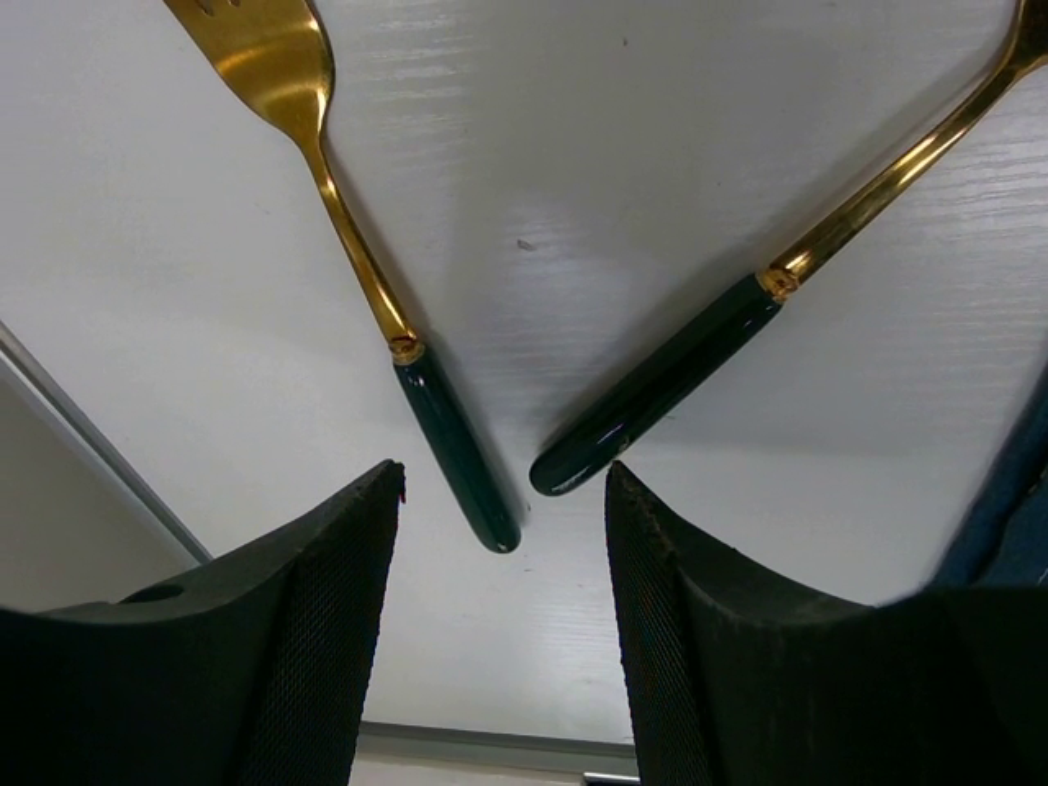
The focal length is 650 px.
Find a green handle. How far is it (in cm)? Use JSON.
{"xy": [685, 361], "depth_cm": 14.4}
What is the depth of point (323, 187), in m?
0.130
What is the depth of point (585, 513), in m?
0.199
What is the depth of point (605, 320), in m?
0.147
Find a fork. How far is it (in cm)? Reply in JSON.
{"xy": [267, 48], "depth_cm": 11.3}
